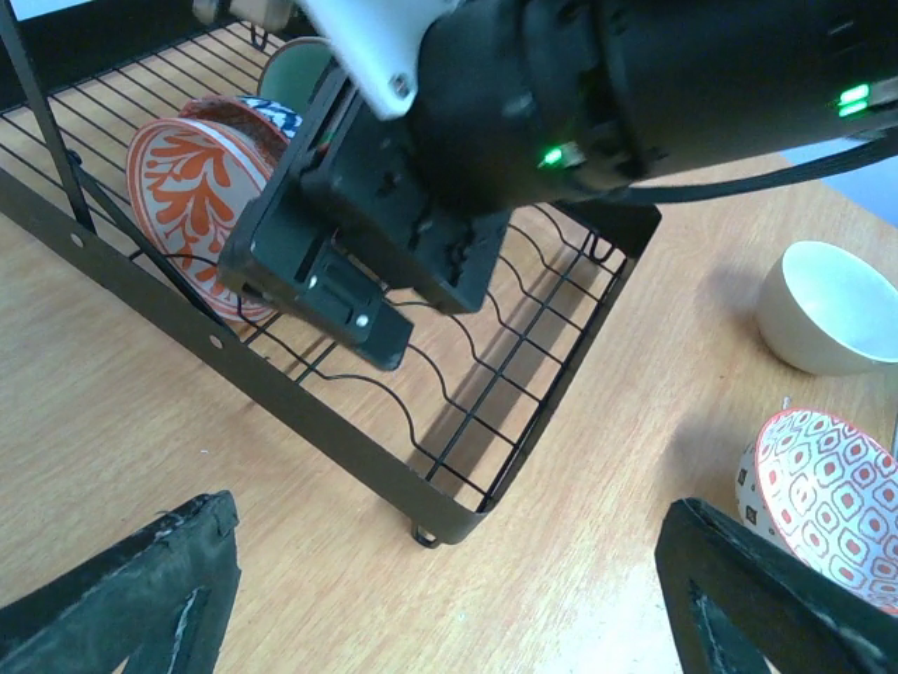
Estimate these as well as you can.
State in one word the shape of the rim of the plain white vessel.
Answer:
Round
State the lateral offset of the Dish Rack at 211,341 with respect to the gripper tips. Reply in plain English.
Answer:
12.1 centimeters left to line up with the Dish Rack at 211,341.
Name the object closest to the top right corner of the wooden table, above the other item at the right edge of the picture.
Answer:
It is a plain white bowl.
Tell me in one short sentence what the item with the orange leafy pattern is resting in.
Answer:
The item with the orange leafy pattern is resting in a black wire rack.
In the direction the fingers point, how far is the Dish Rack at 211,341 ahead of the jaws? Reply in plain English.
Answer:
17.2 centimeters forward.
